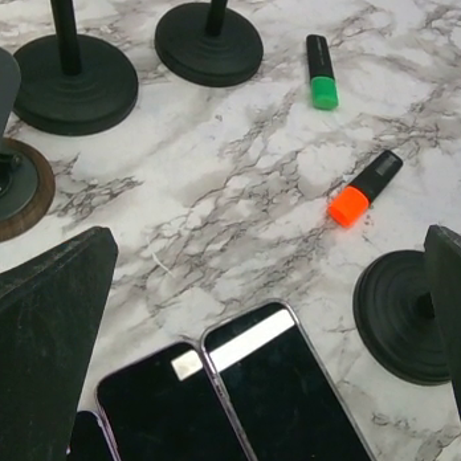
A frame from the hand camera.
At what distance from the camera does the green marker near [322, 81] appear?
0.544 m

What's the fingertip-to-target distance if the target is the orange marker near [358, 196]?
0.328 m

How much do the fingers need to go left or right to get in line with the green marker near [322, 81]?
right 0.038 m

